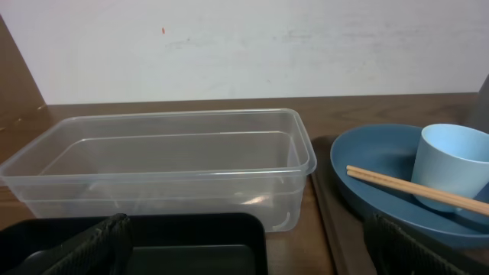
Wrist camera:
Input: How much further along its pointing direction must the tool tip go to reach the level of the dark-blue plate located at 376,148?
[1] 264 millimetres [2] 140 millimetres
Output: 1
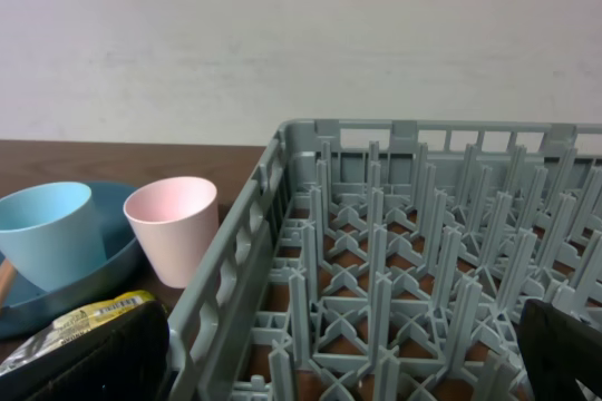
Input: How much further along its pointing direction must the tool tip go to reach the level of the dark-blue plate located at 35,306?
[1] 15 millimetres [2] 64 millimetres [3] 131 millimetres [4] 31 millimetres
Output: 3
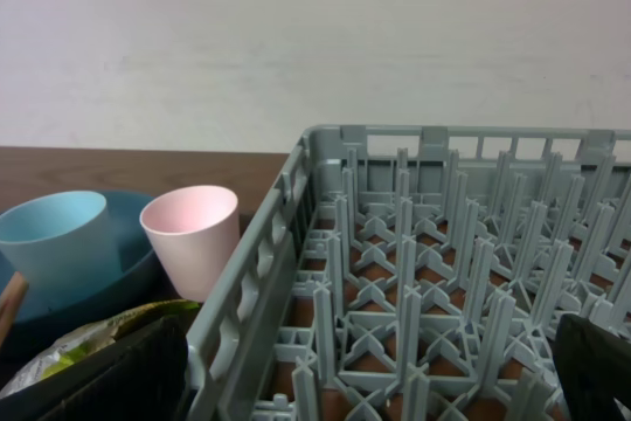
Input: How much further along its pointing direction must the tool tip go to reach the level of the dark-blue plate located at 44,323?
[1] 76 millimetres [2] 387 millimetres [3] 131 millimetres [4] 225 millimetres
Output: 3
